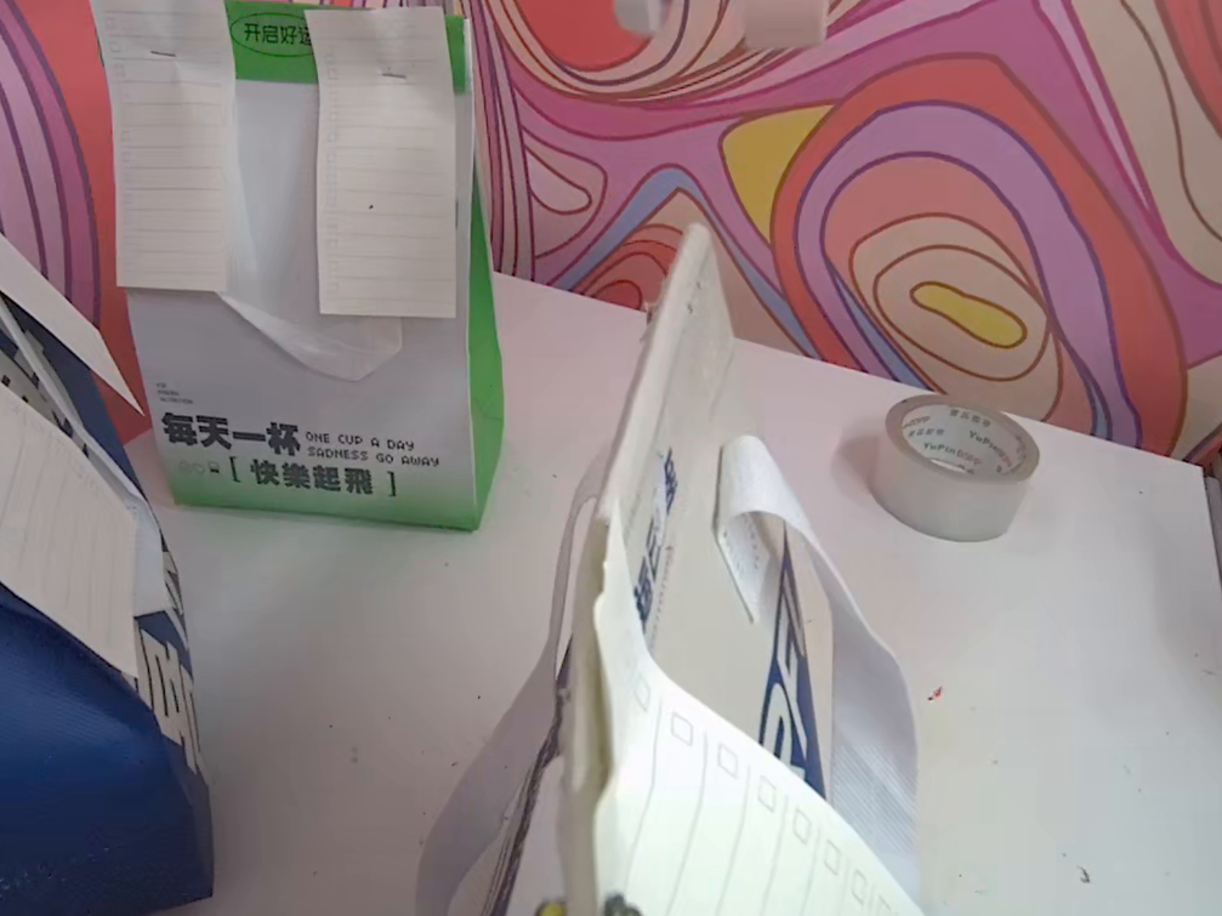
will need to grip the lined white receipt at [388, 101], how wide is it
A. 0.070 m B. 0.049 m
A.
